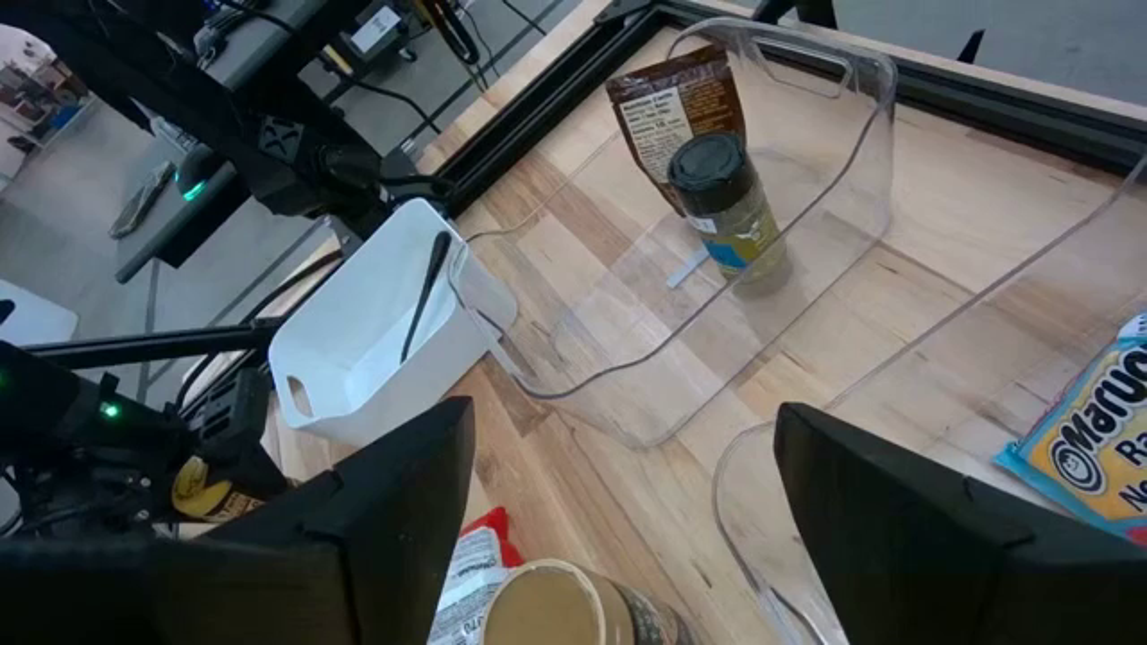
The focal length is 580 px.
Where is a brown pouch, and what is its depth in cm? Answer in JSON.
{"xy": [674, 99], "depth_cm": 36.5}
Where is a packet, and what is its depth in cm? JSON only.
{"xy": [1078, 457], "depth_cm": 22.3}
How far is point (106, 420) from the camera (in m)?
0.354
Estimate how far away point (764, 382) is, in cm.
35.3
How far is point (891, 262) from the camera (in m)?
0.350
